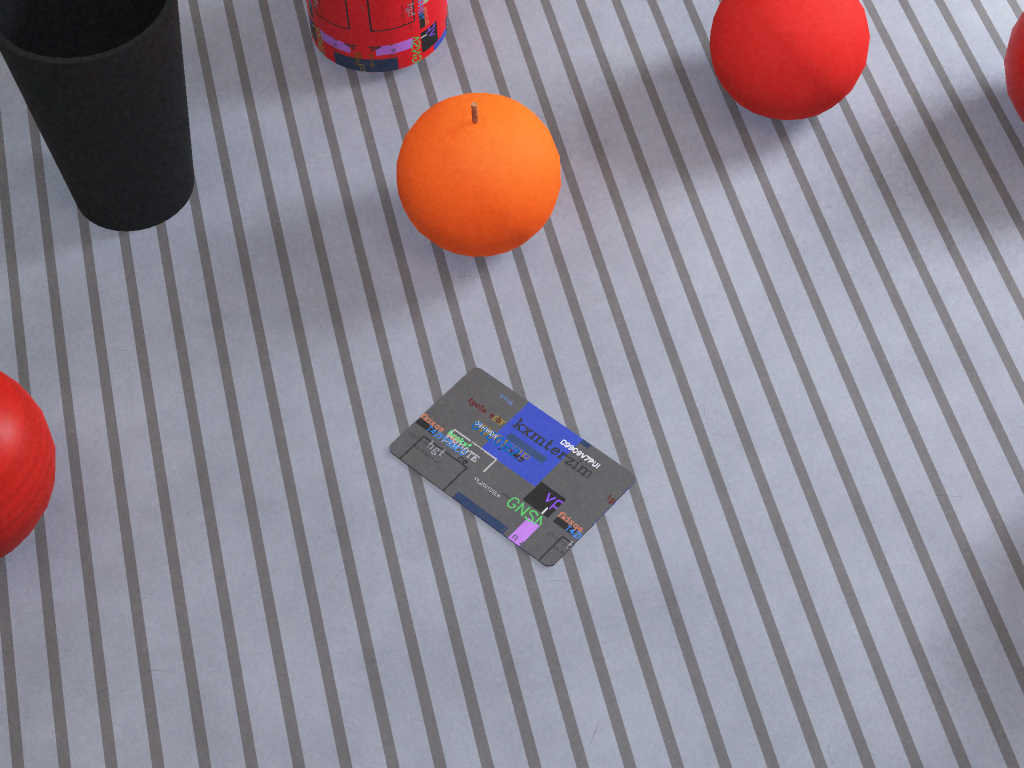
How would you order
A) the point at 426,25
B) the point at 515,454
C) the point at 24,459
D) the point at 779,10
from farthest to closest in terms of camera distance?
1. the point at 426,25
2. the point at 779,10
3. the point at 515,454
4. the point at 24,459

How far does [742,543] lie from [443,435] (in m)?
0.127

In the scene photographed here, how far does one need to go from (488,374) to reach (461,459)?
0.141 feet

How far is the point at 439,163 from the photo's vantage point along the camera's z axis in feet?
2.523

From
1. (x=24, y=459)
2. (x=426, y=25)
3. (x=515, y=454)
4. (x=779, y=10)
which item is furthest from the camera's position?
(x=426, y=25)

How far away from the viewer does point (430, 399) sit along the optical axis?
30.37 inches

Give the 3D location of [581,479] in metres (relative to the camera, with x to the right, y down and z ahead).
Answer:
(0.027, 0.038, 0.746)

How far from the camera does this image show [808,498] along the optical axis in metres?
0.738

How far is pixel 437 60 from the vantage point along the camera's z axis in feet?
2.905

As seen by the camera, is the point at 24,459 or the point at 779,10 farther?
the point at 779,10

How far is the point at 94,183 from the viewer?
31.51 inches

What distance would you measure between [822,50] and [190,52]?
0.297 meters

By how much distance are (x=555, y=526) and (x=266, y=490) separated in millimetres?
116

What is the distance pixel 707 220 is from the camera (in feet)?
2.700

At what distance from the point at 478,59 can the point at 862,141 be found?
18.2 cm

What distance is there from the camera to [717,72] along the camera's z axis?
83.9 cm

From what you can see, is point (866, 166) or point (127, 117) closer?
point (127, 117)

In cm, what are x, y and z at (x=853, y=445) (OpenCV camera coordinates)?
(13.6, 2.4, 75.2)

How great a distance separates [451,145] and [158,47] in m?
0.123

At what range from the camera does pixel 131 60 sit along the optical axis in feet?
2.433

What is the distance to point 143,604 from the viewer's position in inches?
28.33

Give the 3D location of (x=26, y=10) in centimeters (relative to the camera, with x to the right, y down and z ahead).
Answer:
(-20.0, -15.4, 78.1)
